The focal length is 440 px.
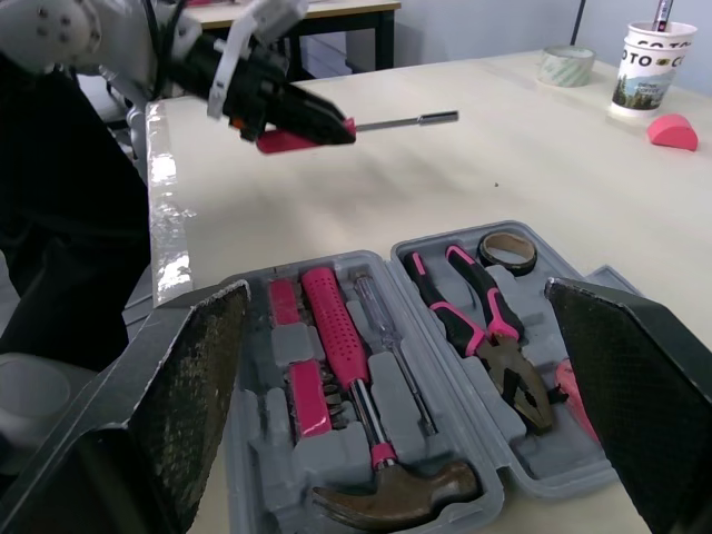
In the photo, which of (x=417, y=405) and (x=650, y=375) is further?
(x=417, y=405)

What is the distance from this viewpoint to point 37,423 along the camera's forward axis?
309 mm

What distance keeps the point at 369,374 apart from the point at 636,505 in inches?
7.30

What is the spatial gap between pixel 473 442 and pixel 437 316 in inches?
3.36

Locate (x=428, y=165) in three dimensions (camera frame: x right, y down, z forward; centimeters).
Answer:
(7.7, -11.0, 47.6)

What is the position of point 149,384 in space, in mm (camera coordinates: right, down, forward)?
(-28, 16, 58)

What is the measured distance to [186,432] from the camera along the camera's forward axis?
0.07 metres

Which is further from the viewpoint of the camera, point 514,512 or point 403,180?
point 403,180

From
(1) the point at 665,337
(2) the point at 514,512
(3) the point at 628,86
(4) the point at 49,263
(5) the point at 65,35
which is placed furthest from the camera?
(4) the point at 49,263

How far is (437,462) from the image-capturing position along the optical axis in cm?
21.2

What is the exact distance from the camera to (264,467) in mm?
216

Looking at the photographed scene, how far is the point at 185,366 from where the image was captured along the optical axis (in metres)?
0.07

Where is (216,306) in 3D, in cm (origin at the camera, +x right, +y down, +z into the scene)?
(-2.6, 0.8, 8.1)

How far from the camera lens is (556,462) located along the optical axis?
0.21m

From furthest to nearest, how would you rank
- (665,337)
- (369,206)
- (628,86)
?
(628,86)
(369,206)
(665,337)

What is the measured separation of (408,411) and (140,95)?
312 millimetres

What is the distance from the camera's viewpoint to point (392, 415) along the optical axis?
227 millimetres

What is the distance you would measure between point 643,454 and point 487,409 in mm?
166

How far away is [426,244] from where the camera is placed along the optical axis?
331mm

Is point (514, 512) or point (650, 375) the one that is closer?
point (650, 375)

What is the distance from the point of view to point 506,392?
0.761 feet

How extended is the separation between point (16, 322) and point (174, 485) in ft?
3.03

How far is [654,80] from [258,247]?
52.7 cm
